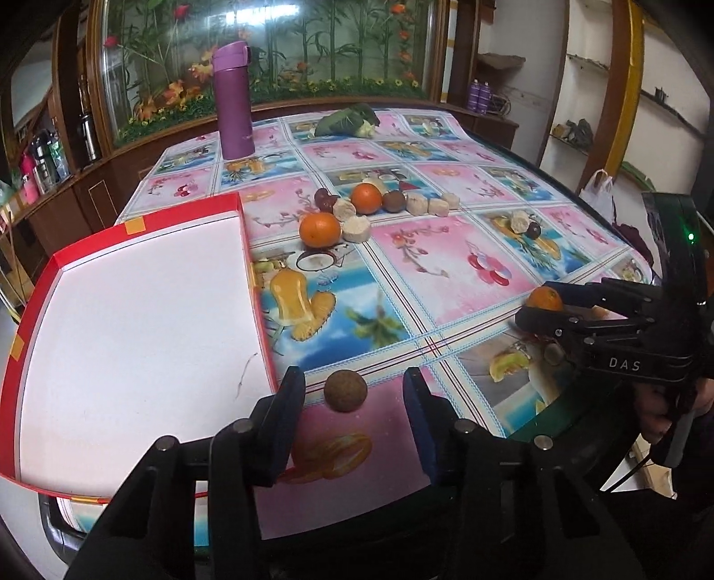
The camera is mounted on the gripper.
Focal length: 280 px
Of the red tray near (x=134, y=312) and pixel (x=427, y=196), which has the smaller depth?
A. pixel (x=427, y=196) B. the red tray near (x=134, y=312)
B. the red tray near (x=134, y=312)
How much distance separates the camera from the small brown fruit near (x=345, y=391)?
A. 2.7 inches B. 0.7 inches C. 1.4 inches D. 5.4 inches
D. 5.4 inches
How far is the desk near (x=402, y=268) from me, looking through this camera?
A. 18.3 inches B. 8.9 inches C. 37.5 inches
B. 8.9 inches
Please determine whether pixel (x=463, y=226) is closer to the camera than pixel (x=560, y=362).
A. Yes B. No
B. No
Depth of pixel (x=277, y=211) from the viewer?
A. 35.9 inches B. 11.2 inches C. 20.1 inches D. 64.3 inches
B. 11.2 inches
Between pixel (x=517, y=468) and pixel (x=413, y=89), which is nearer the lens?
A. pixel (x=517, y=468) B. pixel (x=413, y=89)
A. pixel (x=517, y=468)
